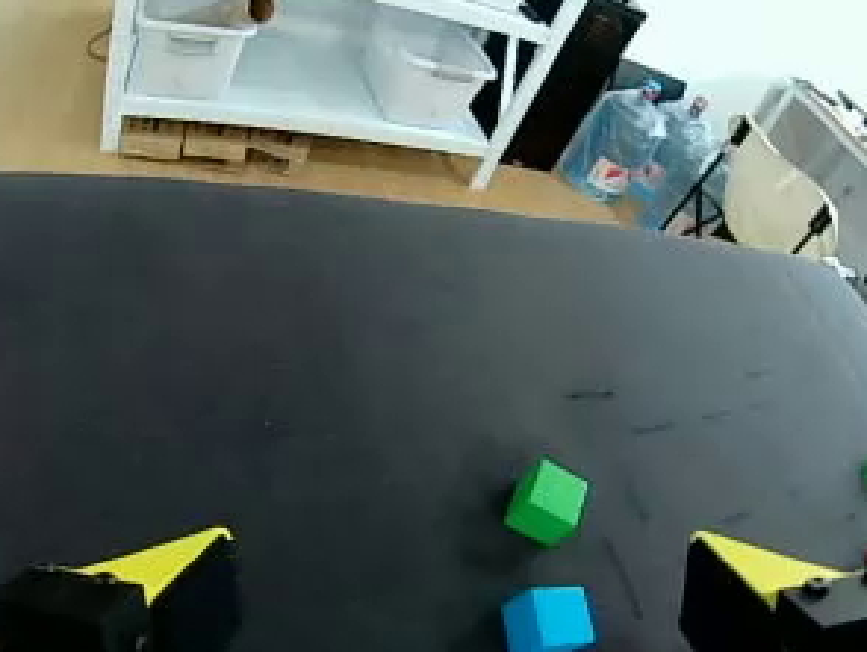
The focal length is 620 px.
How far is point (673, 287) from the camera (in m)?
0.561
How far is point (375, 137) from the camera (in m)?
1.669
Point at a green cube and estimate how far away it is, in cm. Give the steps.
Position in the image: (549, 503)
Edges: (531, 537), (566, 469)
Size in pixels = √((566 - 531)² + (537 - 469)²) = 76 px
True size ≈ 4.1 cm
Depth = focal length · true size / size in pixels = 620 · 4.1 / 76 = 33.4 cm
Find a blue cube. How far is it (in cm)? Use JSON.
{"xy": [549, 621], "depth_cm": 25.7}
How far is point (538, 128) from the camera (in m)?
2.017
